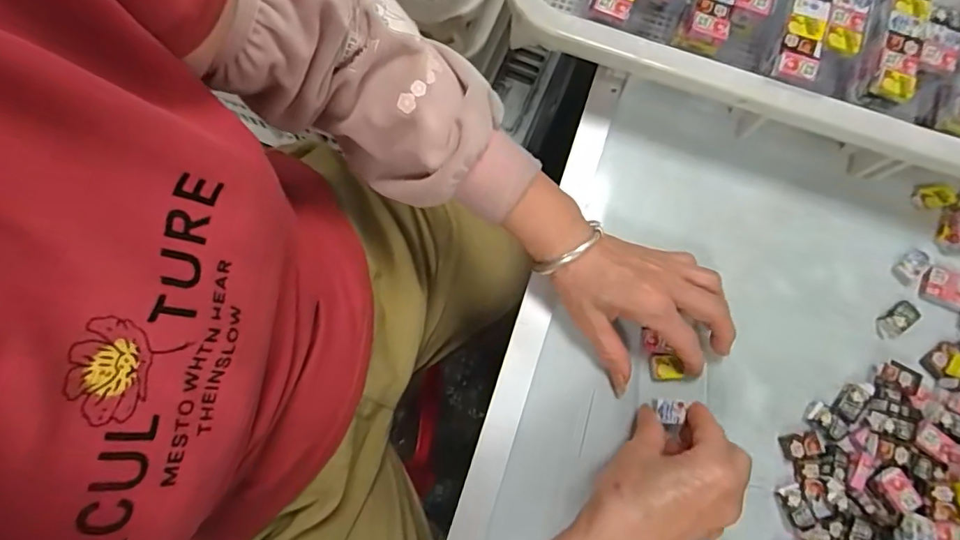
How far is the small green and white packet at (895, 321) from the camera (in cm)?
38.9
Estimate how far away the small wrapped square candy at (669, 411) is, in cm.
35.8
